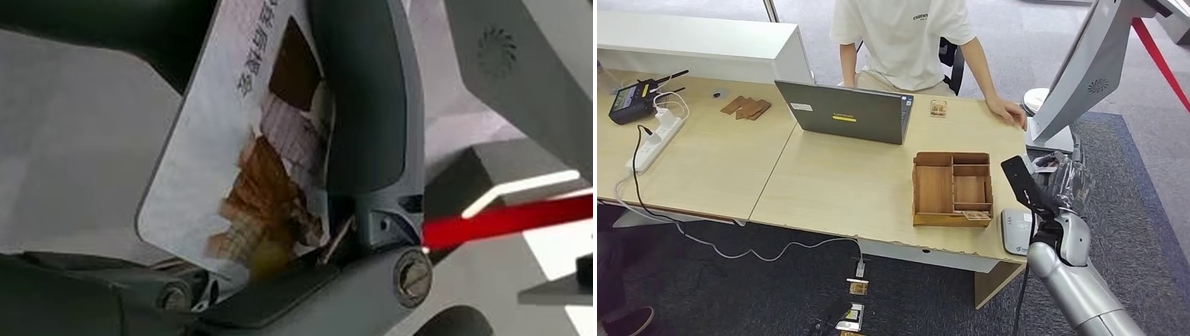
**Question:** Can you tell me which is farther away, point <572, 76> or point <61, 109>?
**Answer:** Point <61, 109>

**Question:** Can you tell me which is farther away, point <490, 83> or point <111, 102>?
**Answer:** Point <111, 102>

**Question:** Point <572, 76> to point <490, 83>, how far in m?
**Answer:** About 0.18 meters

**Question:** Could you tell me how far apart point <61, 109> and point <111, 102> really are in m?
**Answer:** About 0.13 meters

